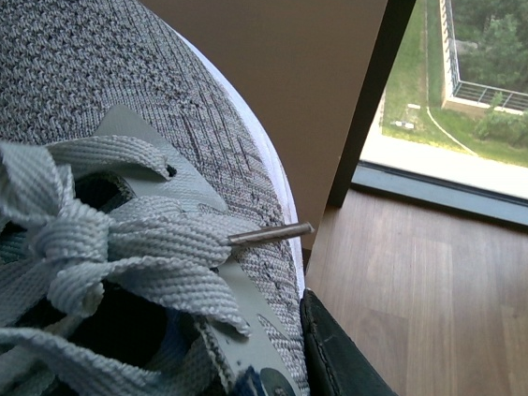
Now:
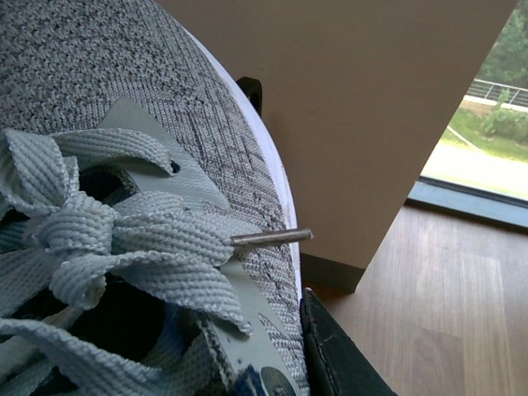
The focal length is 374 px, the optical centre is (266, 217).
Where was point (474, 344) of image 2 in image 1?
[421, 325]
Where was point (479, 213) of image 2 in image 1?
[432, 201]
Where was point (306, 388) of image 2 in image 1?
on the gripper
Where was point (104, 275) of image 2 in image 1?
moved
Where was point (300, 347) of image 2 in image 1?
on the gripper
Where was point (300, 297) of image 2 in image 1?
on the gripper
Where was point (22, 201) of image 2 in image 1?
moved
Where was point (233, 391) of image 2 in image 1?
on the gripper
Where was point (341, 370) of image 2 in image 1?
on the gripper
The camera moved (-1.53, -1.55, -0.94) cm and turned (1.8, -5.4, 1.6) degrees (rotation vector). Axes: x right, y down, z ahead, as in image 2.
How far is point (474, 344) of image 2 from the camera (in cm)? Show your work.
Match in image 1: (421, 325)
Lens distortion: small
Corrected for the turn = (421, 325) rotated by (-1.8, 5.4, -1.6) degrees = (469, 338)
Disparity in y = 338 − 344 = -6 px, too small to triangulate
Depth by eye ≈ 72.9 cm
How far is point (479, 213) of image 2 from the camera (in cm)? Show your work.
Match in image 1: (432, 201)
Lens distortion: small
Corrected for the turn = (432, 201) rotated by (-1.8, 5.4, -1.6) degrees = (476, 207)
Disparity in y = 207 − 213 = -6 px, too small to triangulate
Depth by eye ≈ 92.3 cm
